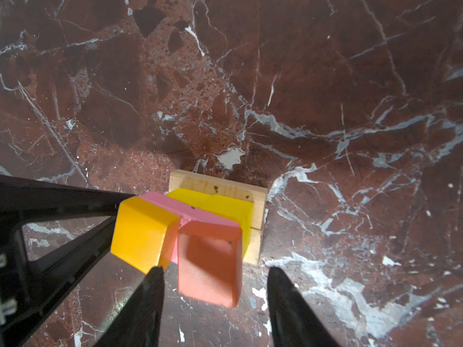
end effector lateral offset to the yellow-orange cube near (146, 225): 0.032 metres left
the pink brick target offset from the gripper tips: 0.015 metres left; 0.001 metres up; 0.037 metres forward
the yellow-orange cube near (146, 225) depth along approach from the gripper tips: 0.024 metres
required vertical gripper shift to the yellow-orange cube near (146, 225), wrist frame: 0.004 metres up
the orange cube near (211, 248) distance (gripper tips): 0.012 metres
